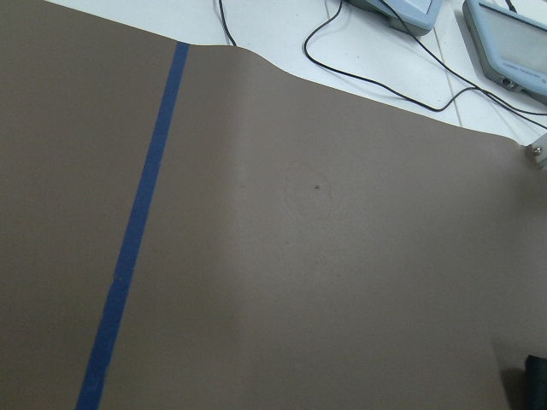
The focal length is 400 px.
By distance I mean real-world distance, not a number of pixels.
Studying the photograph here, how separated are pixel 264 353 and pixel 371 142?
0.682 feet

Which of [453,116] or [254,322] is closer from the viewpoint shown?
[254,322]

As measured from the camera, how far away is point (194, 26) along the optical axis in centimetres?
51.1

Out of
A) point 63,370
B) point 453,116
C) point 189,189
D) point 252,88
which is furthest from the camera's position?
point 453,116

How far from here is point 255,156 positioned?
0.299m

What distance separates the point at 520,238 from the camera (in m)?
0.353

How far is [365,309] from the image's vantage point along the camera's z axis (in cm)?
26.7

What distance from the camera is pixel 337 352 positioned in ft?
0.806

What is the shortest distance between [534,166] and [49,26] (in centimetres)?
46.6

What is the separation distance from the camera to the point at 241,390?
0.710 feet

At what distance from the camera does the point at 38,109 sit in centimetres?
25.9

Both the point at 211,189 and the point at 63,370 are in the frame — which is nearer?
the point at 63,370

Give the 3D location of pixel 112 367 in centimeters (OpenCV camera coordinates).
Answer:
(-8.2, 8.1, 20.2)

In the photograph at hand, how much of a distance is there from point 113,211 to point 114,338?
0.249ft

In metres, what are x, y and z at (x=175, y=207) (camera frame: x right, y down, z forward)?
(-0.063, 0.000, 0.257)

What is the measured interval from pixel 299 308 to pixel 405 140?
20.2 cm

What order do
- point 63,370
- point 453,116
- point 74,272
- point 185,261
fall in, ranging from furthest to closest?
1. point 453,116
2. point 185,261
3. point 74,272
4. point 63,370

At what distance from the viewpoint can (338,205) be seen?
0.303 m

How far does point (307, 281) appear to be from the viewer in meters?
0.263

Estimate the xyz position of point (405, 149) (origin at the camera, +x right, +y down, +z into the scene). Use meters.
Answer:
(0.120, -0.053, 0.362)

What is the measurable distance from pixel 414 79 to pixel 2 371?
0.620m

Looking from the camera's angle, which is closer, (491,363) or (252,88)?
(491,363)

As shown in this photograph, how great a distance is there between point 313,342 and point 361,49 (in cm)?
49.9
